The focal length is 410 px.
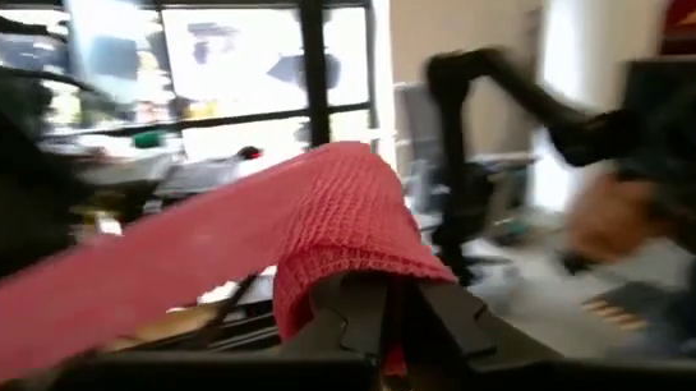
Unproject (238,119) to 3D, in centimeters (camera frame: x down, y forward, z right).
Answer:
(-57.9, 315.3, -84.1)

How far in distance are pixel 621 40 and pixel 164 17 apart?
2.994 meters

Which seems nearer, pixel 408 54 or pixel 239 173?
pixel 239 173

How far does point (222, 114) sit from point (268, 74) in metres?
0.461

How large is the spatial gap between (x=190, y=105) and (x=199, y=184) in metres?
2.293

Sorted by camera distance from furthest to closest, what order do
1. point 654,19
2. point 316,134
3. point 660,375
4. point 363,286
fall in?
point 654,19 > point 316,134 > point 363,286 > point 660,375

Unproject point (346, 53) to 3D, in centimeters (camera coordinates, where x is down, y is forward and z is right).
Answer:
(-116.5, 340.4, -1.3)

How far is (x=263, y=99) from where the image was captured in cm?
319.0

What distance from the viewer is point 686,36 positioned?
90.47 inches

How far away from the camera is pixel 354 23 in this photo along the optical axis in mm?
3351

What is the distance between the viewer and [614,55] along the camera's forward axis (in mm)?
2646

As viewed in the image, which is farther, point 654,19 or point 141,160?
point 654,19

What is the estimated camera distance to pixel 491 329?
65 millimetres

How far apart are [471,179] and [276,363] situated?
2.384 ft

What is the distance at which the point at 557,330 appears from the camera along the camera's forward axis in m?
1.864

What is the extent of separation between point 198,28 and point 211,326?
9.285 feet

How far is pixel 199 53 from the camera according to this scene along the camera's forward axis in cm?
295.1

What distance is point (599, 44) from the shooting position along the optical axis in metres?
2.730

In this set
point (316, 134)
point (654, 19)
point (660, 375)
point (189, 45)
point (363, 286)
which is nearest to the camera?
point (660, 375)

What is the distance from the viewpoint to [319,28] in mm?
521

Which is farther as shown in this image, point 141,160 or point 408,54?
point 408,54

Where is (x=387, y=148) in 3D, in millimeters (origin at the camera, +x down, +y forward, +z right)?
(-389, 3484, 329)

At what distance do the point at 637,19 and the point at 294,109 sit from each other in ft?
7.674
